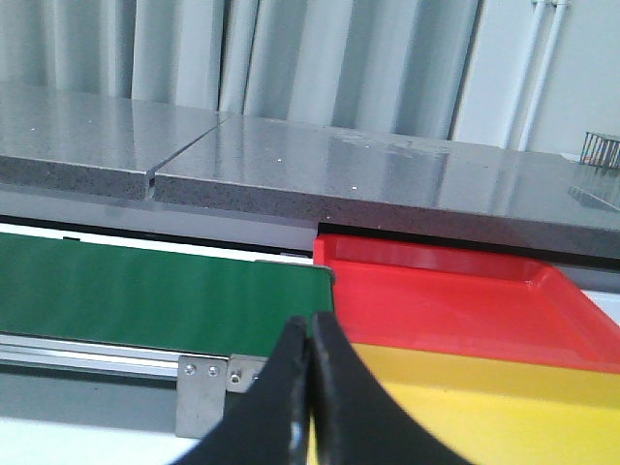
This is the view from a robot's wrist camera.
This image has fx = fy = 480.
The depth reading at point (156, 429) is 34.6 centimetres.
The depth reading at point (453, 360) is 42.0 centimetres.
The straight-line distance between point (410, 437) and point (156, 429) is 32.8 centimetres.
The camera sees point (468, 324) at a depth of 53.3 centimetres.
